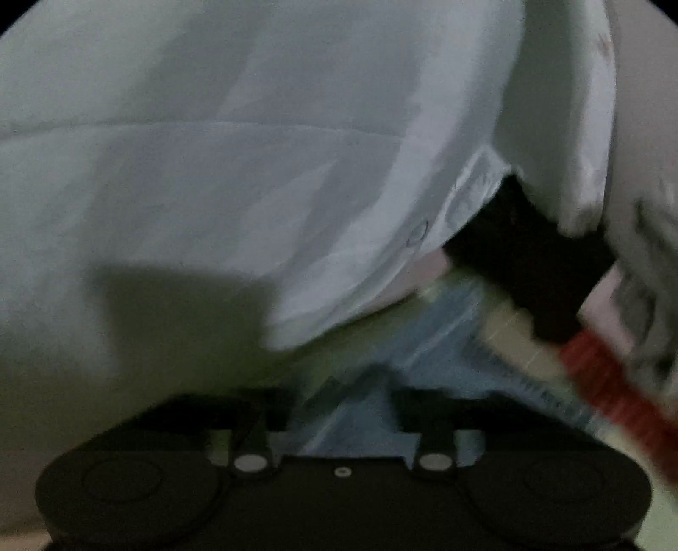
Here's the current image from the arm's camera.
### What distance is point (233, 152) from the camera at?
roughly 10.7 cm

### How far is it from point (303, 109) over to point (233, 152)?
roughly 3.6 cm

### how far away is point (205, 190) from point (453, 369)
roughly 25.0 cm

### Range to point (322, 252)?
roughly 19.3 cm

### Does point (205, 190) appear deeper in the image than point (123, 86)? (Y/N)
Y

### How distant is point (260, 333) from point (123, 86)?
roughly 16.7 cm

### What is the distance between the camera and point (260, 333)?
roughly 20.3 cm

